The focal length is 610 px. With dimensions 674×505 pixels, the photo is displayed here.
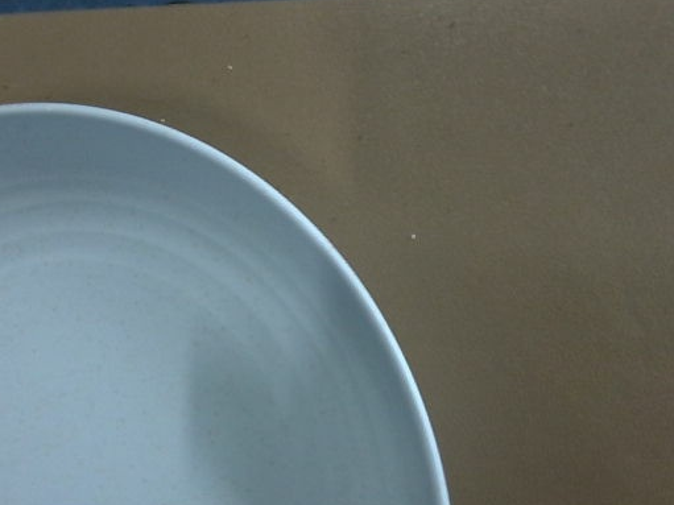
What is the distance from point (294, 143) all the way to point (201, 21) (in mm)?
49

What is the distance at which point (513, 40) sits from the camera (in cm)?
16.8

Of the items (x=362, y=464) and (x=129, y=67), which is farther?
(x=129, y=67)

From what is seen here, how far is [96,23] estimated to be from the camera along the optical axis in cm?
19.3

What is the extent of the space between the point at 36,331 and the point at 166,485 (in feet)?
0.19

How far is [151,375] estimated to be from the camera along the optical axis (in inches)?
6.83

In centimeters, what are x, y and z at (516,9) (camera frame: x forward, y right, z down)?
(16.9, 5.0, -6.8)

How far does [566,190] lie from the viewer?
6.40 inches

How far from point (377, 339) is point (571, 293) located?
0.174 ft

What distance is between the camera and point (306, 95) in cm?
17.8

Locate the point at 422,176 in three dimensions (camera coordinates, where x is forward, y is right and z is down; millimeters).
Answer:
(170, 24, -21)

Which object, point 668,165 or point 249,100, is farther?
point 249,100

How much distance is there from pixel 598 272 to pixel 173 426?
12.3 cm

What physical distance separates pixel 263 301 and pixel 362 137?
54mm

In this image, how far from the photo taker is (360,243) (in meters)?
0.17

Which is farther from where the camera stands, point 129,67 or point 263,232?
point 129,67

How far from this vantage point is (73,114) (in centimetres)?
16.2

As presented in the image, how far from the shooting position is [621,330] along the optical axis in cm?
15.7

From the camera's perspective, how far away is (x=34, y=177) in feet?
0.57

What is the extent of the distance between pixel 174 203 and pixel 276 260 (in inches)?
1.31

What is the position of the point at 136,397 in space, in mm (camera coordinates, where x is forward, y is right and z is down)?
(174, -57, 41)
